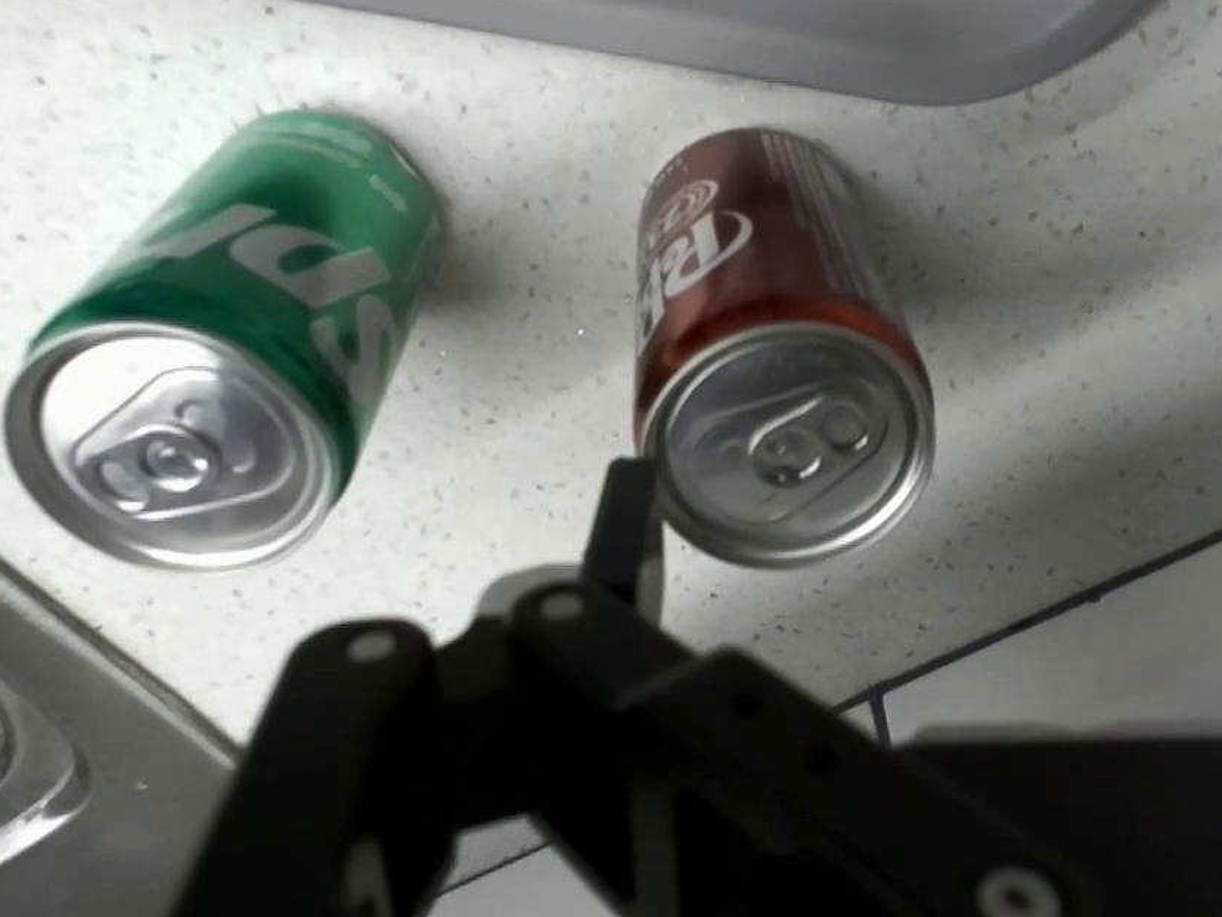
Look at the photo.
[INFO] the green Sprite can maximum length (inches): 4.3
[INFO] width of the green Sprite can in scene (inches): 2.2
[INFO] range to the green Sprite can (inches): 7.1
